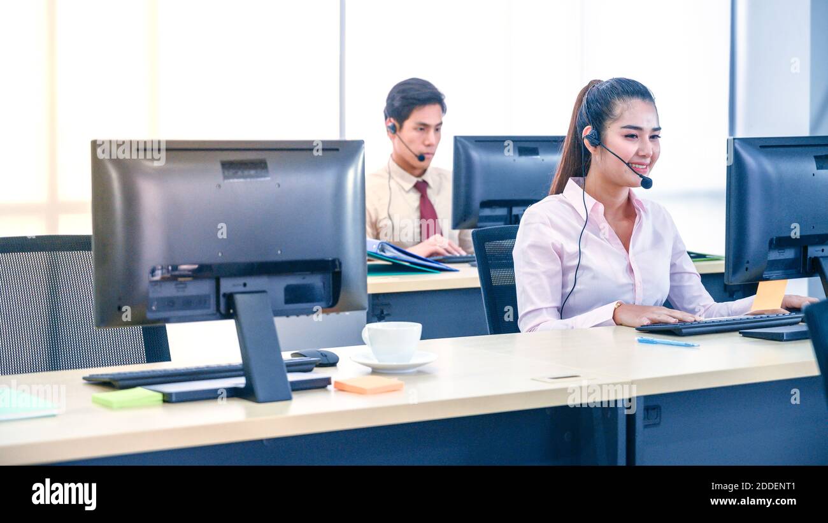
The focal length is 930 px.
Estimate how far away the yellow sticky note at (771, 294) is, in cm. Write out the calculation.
Edge pixels: (751, 311), (787, 280)
Real span across the view ≈ 11.3 cm
Span in the image = √((787 − 751)² + (311 − 280)²) = 48 px
Depth = focal length × real span ÷ span in the image = 930 × 11.3 ÷ 48 = 218.9 cm
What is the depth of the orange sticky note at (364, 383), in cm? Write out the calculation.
Edge pixels: (332, 385), (403, 385)
Real span across the view ≈ 11.6 cm
Span in the image = 403 − 332 = 71 px
Depth = focal length × real span ÷ span in the image = 930 × 11.6 ÷ 71 = 151.9 cm
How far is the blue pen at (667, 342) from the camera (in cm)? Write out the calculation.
Edge pixels: (636, 339), (697, 346)
Real span across the view ≈ 13.1 cm
Span in the image = √((697 − 636)² + (346 − 339)²) = 61 px
Depth = focal length × real span ÷ span in the image = 930 × 13.1 ÷ 61 = 199.7 cm
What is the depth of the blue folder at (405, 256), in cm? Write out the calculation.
Edge pixels: (366, 249), (457, 269)
Real span across the view ≈ 33.4 cm
Span in the image = √((457 − 366)² + (269 − 249)²) = 93 px
Depth = focal length × real span ÷ span in the image = 930 × 33.4 ÷ 93 = 334.0 cm
